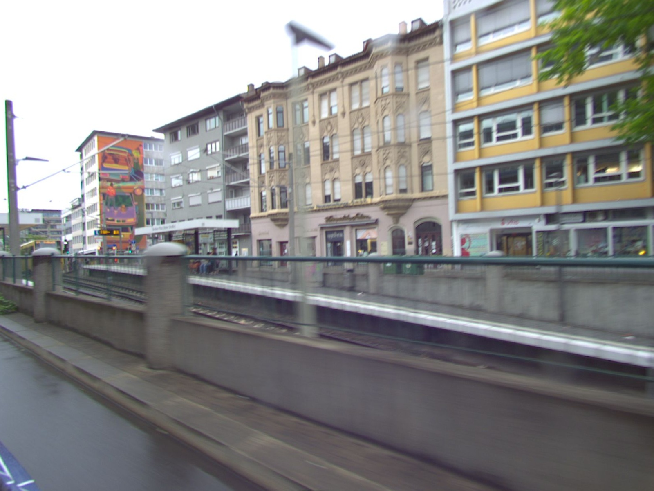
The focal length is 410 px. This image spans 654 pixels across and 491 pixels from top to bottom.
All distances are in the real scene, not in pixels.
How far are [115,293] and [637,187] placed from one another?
26177 mm

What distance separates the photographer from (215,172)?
4521 cm

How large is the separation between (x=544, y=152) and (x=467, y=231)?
259 inches

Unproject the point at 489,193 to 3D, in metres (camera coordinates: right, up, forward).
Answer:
(10.76, 3.33, 27.23)

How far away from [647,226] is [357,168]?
19287mm

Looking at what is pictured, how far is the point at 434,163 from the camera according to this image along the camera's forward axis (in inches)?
1159

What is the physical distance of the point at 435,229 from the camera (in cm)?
3367

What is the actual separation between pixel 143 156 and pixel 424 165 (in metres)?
61.6

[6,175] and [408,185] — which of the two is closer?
[6,175]

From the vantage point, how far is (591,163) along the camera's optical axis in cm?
2793

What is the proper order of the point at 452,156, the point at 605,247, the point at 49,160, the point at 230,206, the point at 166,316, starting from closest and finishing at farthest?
the point at 49,160 → the point at 166,316 → the point at 605,247 → the point at 452,156 → the point at 230,206

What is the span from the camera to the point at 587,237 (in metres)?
24.9

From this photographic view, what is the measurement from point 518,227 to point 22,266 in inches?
1045

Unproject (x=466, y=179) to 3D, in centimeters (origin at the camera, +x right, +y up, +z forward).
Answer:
(1017, 473, 3011)

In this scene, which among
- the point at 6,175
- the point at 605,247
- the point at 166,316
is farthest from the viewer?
the point at 605,247

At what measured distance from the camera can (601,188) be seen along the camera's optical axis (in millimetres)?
23470

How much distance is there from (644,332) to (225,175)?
39883 mm

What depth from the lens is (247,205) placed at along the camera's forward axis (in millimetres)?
41991

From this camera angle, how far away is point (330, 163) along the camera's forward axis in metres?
35.2

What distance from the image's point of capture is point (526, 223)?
84.8 feet

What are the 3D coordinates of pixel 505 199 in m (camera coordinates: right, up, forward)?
(11.46, 2.86, 26.61)

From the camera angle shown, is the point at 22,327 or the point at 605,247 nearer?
the point at 22,327

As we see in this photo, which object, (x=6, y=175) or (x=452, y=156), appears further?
(x=452, y=156)
